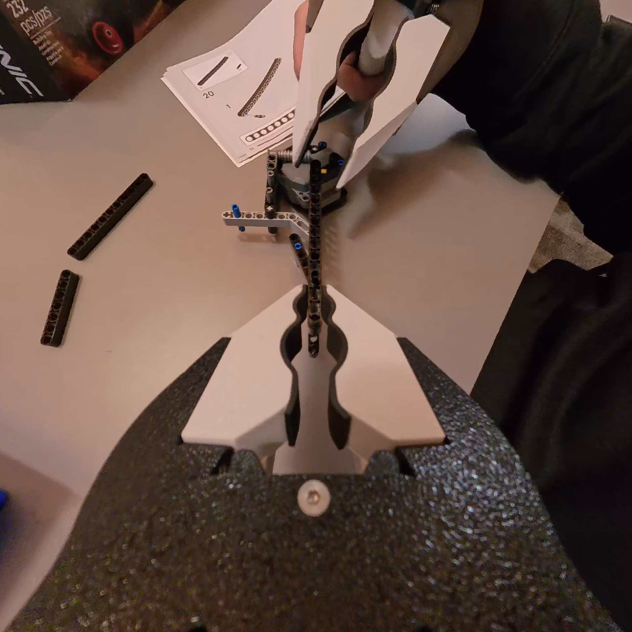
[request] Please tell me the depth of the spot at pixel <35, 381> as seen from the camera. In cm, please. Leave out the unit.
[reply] 17.9
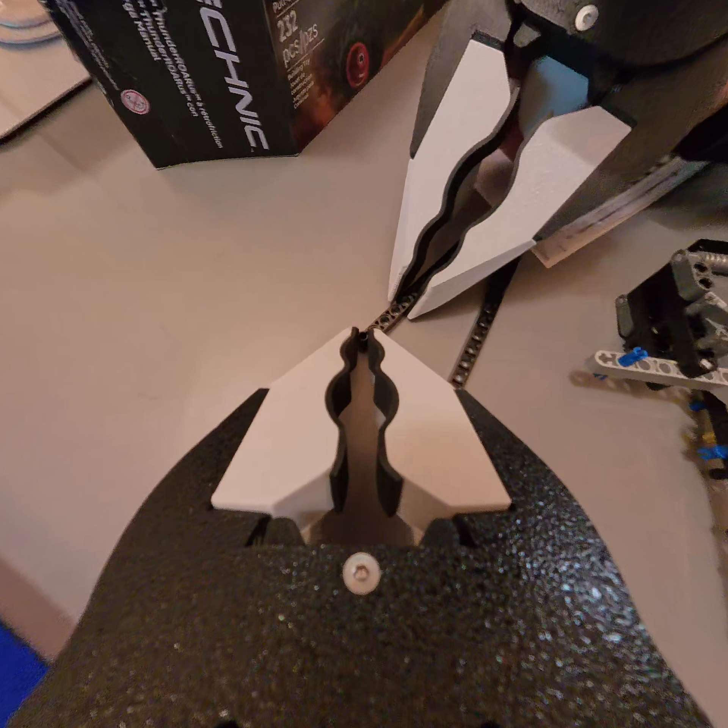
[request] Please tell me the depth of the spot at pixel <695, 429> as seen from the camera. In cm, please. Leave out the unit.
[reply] 14.8
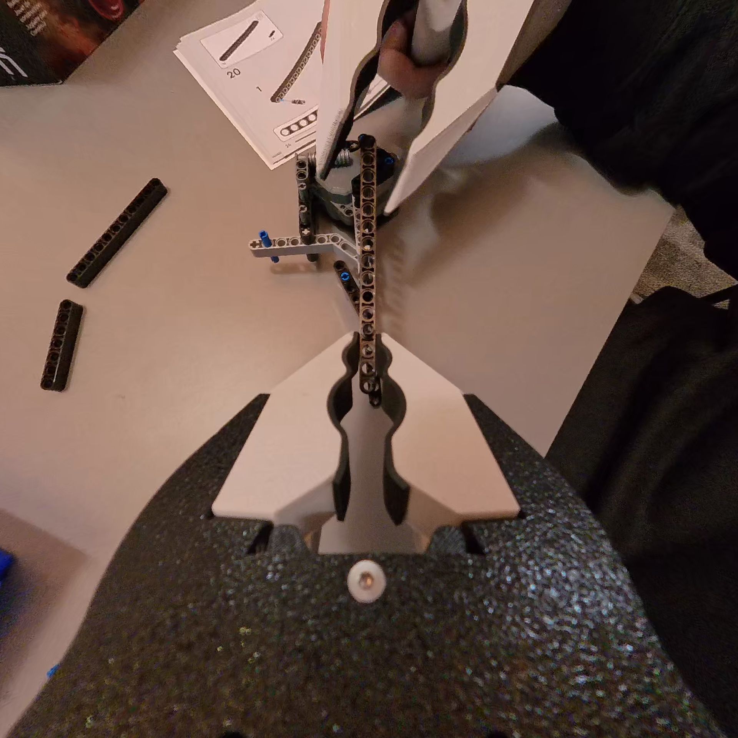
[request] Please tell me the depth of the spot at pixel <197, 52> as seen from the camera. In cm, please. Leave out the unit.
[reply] 23.6
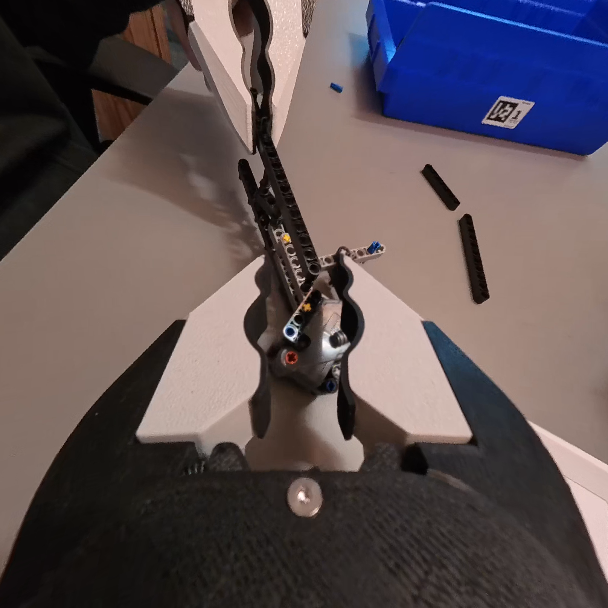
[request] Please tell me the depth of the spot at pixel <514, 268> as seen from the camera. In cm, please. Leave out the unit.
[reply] 25.2
